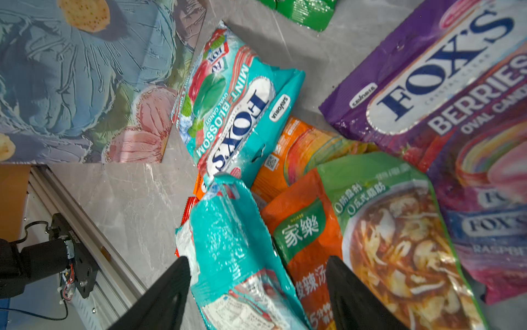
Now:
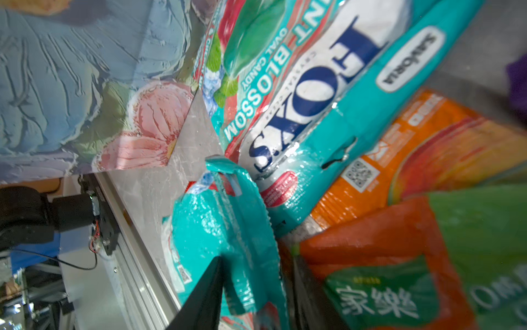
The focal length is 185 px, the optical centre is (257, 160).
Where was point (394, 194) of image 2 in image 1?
[286, 169]
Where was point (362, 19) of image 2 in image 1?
[257, 91]
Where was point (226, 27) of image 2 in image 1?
[193, 91]
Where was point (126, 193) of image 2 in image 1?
[106, 227]
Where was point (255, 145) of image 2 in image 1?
[215, 155]
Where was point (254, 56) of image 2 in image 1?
[211, 107]
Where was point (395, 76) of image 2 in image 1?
[276, 114]
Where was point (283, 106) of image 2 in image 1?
[228, 132]
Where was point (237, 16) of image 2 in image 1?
[199, 86]
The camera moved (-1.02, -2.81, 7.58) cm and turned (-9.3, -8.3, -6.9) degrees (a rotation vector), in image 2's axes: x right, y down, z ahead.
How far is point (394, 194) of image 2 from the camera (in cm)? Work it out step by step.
In image 1: (286, 169)
Lens distortion: small
Corrected for the turn = (286, 169) rotated by (9.3, 8.3, 6.9) degrees = (315, 144)
Shift in x = 315 − 394 = -79 px
Pixels from centre = 315 − 257 = 58 px
Depth = (focal length × move right − pixels from centre × move ahead) ÷ shift = (185 × (-1.02) − 58 × 7.58) ÷ (-79) = (-188.7 − 439.64) ÷ (-79) = -628.34 ÷ (-79) = 8.0 cm
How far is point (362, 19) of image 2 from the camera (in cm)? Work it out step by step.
In image 1: (257, 91)
Lens distortion: small, but non-square pixels can throw off triangulation
Estimated depth ≈ 7.3 cm
